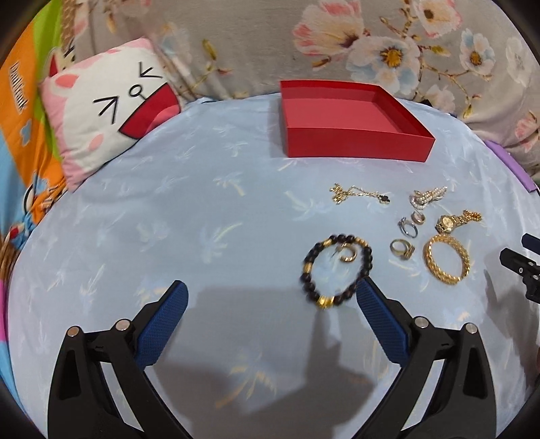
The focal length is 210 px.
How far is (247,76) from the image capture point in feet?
1.53

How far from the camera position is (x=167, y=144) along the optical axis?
0.35 metres

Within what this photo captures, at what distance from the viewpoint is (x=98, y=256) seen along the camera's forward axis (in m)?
0.18

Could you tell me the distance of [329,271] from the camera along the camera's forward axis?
0.523 feet

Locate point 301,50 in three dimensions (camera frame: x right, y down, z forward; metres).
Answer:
(0.079, -0.426, 0.393)

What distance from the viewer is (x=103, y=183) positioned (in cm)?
29.0

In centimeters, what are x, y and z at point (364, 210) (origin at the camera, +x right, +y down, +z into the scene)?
(10.0, -0.9, 20.4)

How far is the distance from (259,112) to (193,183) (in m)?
0.24

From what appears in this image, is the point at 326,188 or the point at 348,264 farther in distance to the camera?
the point at 326,188

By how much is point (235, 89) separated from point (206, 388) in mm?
627

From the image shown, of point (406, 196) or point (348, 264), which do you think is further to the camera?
point (406, 196)

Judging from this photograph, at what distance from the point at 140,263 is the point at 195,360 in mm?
109

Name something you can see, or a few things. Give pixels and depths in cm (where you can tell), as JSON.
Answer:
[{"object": "gold bangle", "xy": [447, 258]}, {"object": "floral blanket", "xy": [405, 44]}, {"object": "thin gold chain", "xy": [357, 191]}, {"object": "black bead bracelet", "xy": [305, 267]}, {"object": "empty red box", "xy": [358, 142], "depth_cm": 25.6}, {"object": "gold watch", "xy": [454, 221]}]

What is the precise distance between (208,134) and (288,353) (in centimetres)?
37.0

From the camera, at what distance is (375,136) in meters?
0.24

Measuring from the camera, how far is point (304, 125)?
1.118 feet

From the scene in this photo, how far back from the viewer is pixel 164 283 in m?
0.16

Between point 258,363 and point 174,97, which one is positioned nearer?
point 258,363
